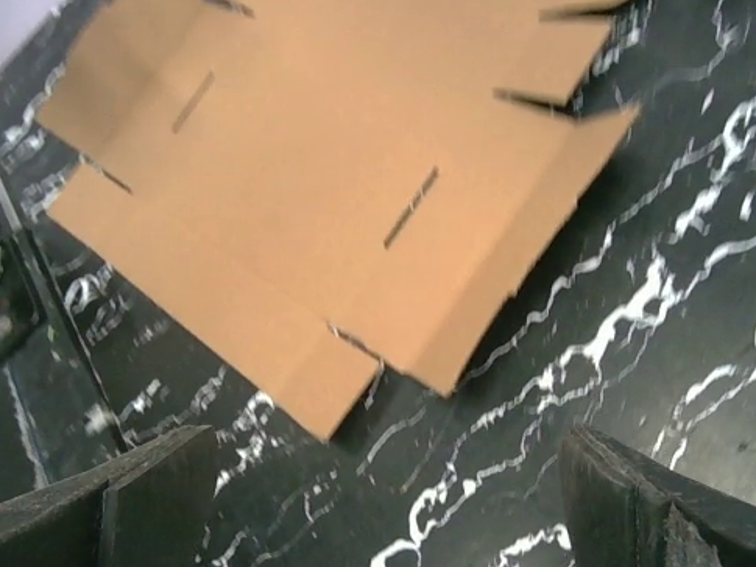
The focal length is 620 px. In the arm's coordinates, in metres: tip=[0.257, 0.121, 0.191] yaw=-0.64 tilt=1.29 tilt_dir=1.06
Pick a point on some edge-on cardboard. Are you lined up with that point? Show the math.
Edge-on cardboard: at (326, 184)
Going straight down, the gripper lands at: (537, 525)
Gap right in the picture ≈ -0.125 m
Gap up in the picture ≈ 0.238 m
Picture right, in the arm's axes = (cos(yaw), sin(yaw)) = (cos(-0.64), sin(-0.64)) = (0.802, -0.597)
Picture up, in the arm's axes = (-sin(yaw), cos(yaw)) = (0.597, 0.802)
Move = gap right * picture right + gap up * picture up = -0.125 * (0.802, -0.597) + 0.238 * (0.597, 0.802) = (0.042, 0.266) m
New position = tip + move = (0.257, 0.121) + (0.042, 0.266) = (0.299, 0.387) m
Length of the move = sqrt(0.042^2 + 0.266^2) = 0.269 m
Lined up (within 0.02 m)? 0.269 >= 0.02, so no
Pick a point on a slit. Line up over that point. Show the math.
Slit: at (434, 176)
Going straight down, the gripper lands at: (537, 525)
Gap right in the picture ≈ -0.045 m
Gap up in the picture ≈ 0.220 m
Picture right, in the arm's axes = (cos(yaw), sin(yaw)) = (cos(-0.64), sin(-0.64)) = (0.802, -0.597)
Picture up, in the arm's axes = (-sin(yaw), cos(yaw)) = (0.597, 0.802)
Move = gap right * picture right + gap up * picture up = -0.045 * (0.802, -0.597) + 0.220 * (0.597, 0.802) = (0.095, 0.203) m
New position = tip + move = (0.257, 0.121) + (0.095, 0.203) = (0.352, 0.324) m
Length of the move = sqrt(0.095^2 + 0.203^2) = 0.224 m
Lined up already (within 0.02 m)? 0.224 >= 0.02, so no
